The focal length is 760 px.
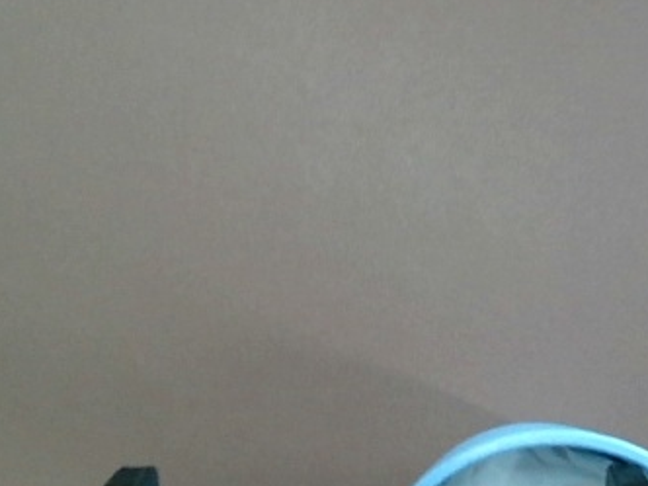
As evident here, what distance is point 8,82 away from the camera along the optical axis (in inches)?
11.26

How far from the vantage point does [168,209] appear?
10.54 inches

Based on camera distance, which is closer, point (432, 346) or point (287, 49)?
point (432, 346)

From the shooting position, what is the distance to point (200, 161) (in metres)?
0.268

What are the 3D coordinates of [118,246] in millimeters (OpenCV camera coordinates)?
(-69, 1, 270)

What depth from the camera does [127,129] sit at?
274mm

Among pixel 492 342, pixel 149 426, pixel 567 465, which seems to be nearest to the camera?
pixel 567 465

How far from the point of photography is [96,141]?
27.6cm

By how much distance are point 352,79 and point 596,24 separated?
8.6 centimetres

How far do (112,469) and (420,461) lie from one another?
10.0 cm

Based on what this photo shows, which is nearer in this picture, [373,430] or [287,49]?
[373,430]

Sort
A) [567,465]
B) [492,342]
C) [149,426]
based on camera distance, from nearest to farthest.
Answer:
[567,465], [492,342], [149,426]

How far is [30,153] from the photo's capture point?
0.281m

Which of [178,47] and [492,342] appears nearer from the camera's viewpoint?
[492,342]

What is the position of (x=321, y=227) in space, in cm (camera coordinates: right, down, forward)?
(0.0, -0.5, 25.6)

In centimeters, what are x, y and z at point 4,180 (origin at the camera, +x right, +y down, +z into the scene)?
(-11.1, -2.3, 28.2)

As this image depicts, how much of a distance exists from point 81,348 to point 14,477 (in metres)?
0.046

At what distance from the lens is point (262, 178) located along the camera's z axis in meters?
0.262

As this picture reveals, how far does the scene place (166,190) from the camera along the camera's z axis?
0.269 m

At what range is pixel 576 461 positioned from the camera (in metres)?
0.205

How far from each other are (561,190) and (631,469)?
0.121 m

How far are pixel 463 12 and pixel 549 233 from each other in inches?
3.23
